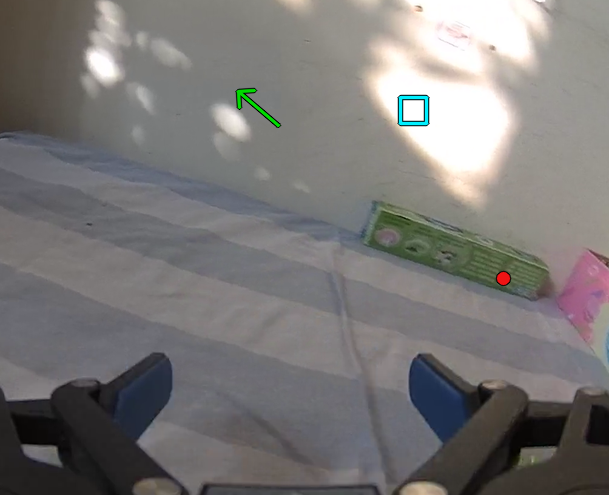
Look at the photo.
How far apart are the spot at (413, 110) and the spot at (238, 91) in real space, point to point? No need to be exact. 16 cm.
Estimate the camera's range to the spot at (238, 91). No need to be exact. 40 cm.
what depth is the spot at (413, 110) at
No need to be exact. 40 cm.
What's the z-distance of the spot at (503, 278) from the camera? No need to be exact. 43 cm.
